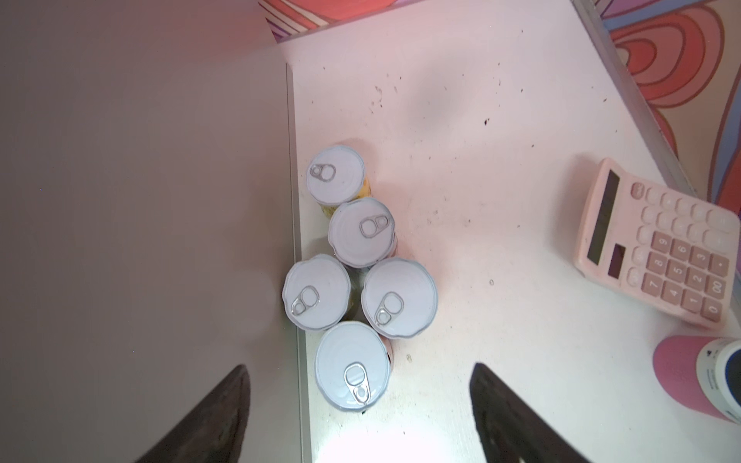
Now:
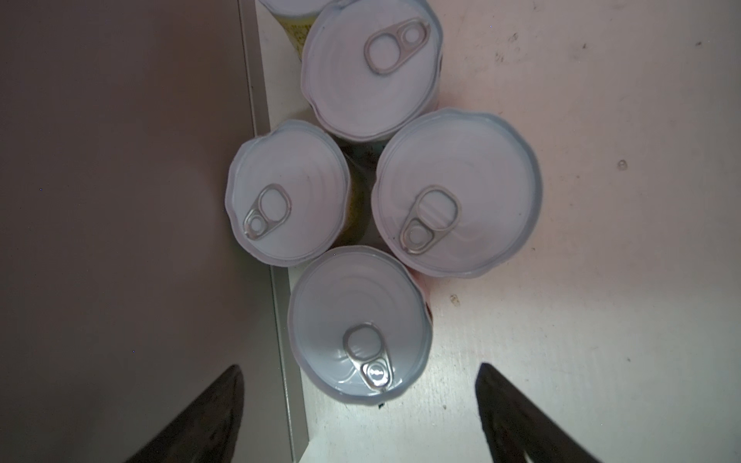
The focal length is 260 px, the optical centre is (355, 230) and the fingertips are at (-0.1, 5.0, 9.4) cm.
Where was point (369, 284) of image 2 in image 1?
[358, 342]
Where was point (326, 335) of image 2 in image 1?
[334, 370]
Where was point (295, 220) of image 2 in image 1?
[320, 306]
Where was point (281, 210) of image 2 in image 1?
[313, 300]
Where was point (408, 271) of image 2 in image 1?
[379, 335]
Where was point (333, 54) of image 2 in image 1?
[345, 225]
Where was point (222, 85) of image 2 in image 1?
[282, 227]
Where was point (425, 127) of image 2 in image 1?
[387, 264]
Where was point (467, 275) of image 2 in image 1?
[408, 337]
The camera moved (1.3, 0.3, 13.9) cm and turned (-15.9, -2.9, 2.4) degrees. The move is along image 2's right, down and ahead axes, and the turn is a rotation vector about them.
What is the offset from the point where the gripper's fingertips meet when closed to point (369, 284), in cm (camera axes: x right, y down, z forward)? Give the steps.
Match in image 1: (358, 342)
Lens distortion: small, but non-square pixels can throw off triangulation
Estimated depth: about 13.0 cm
Right of the camera: about 0.7 cm
Down from the camera: about 2.5 cm
From the fingertips = (right, down, depth) - fingertips = (0.7, 2.5, 13.0) - (-0.1, 5.0, 9.4) = (0.8, -2.5, 3.6) cm
Between the fingers? no
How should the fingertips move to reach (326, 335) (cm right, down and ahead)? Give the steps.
Match in image 1: (334, 370)
Lens distortion: small, but non-square pixels can throw off triangulation
Estimated depth: about 13.3 cm
Right of the camera: about -1.5 cm
Down from the camera: about 5.0 cm
From the fingertips = (right, down, depth) - fingertips = (-1.5, 5.0, 13.3) - (-0.1, 5.0, 9.4) = (-1.4, 0.0, 3.9) cm
Between the fingers? no
